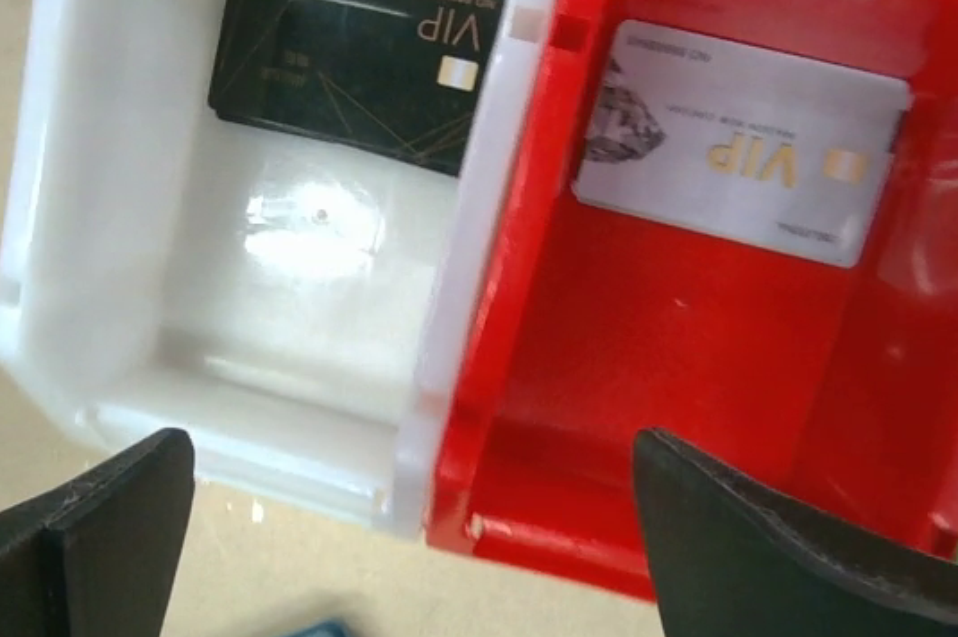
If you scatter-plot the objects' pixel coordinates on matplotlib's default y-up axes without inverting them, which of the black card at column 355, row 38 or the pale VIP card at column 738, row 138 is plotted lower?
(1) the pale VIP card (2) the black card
2
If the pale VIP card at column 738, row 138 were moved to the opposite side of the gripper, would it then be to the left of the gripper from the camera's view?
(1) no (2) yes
2
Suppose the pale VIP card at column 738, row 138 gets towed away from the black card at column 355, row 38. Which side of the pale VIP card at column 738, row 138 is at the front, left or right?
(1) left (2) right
2
